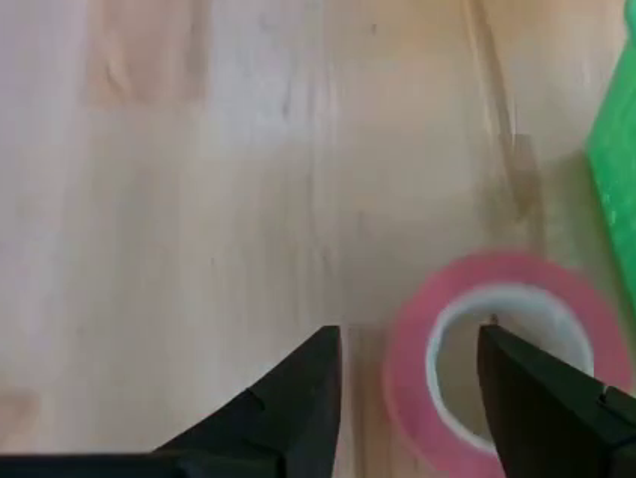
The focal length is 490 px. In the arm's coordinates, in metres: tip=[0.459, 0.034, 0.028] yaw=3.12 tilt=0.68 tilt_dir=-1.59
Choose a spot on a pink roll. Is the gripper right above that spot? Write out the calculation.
Pink roll: pixel (412, 370)
Where the gripper would land: (416, 362)
Error right in the image: about -0.001 m
Error up in the image: about -0.001 m
Image right, in the arm's axes = (cos(yaw), sin(yaw)) = (cos(3.12), sin(3.12)) = (-1.000, 0.022)
Image up, in the arm's axes = (-sin(yaw), cos(yaw)) = (-0.022, -1.000)
Move = error right * image right + error up * image up = -0.001 * (-1.000, 0.022) + (-0.001) * (-0.022, -1.000) = (0.001, 0.001) m
Target = tip + move = (0.459, 0.034) + (0.001, 0.001) = (0.460, 0.035) m
Length of the move = sqrt(0.001^2 + 0.001^2) = 0.001 m
Lined up (within 0.02 m)? 0.001 < 0.02, so yes
